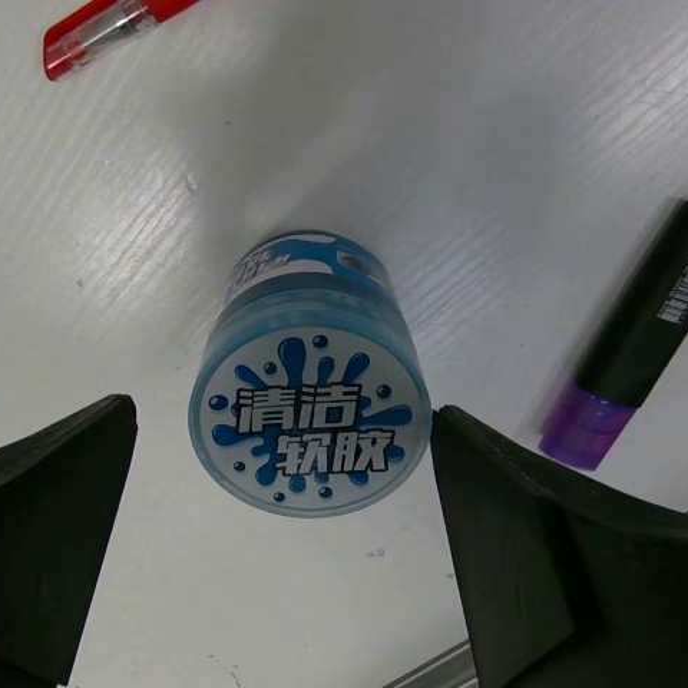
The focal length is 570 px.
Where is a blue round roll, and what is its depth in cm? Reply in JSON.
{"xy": [310, 409], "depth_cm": 14.5}
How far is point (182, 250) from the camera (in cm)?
19.5
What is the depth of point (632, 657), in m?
0.061
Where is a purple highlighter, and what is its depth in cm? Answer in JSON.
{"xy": [647, 351], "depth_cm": 19.8}
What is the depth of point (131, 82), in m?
0.170
